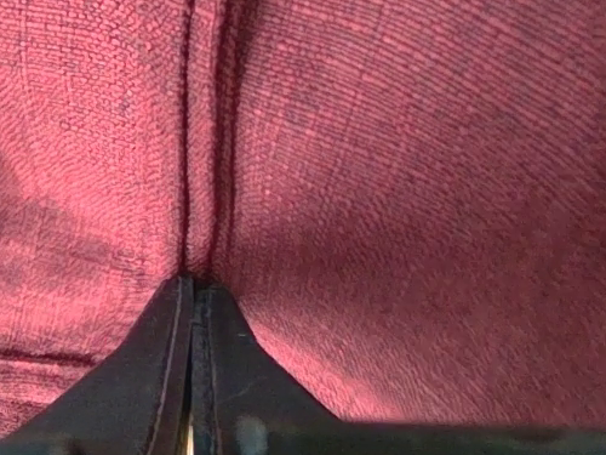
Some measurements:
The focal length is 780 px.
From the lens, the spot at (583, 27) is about 9 centimetres away.
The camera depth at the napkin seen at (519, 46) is 10 centimetres.
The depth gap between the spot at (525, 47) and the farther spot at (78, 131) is 3 centimetres.
